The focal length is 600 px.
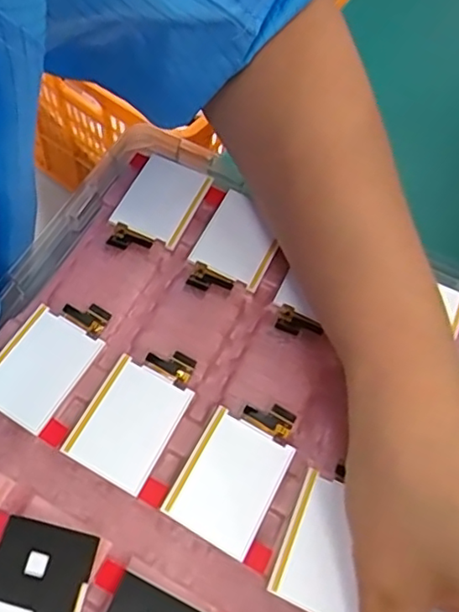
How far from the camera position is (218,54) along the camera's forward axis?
9.19 inches

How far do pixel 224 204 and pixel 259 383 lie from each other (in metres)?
0.090

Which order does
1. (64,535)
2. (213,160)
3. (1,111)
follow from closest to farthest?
(1,111) → (64,535) → (213,160)

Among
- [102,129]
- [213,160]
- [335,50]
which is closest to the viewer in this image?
[335,50]

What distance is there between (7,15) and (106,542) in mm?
186

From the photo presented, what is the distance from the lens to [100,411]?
0.806ft

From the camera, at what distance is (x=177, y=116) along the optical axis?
0.271 meters

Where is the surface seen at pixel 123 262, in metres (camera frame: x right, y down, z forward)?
(-0.050, -0.021, 0.280)

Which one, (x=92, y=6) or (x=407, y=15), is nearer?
(x=92, y=6)

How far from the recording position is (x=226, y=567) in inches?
9.16

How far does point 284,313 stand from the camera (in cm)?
28.0

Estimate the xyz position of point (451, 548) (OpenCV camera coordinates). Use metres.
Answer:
(0.064, 0.070, 0.186)

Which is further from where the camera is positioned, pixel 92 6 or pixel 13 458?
pixel 13 458

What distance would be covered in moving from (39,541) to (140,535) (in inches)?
1.46

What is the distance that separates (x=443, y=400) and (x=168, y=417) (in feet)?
0.346

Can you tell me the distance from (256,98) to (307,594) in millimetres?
196

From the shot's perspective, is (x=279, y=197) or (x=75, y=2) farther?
(x=279, y=197)

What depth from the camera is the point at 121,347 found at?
264 mm

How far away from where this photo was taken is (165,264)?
286 millimetres

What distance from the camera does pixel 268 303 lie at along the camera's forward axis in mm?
283

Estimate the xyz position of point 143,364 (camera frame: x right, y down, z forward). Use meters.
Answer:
(-0.037, 0.024, 0.257)

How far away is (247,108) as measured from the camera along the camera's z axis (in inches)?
10.40

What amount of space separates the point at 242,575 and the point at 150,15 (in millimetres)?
208
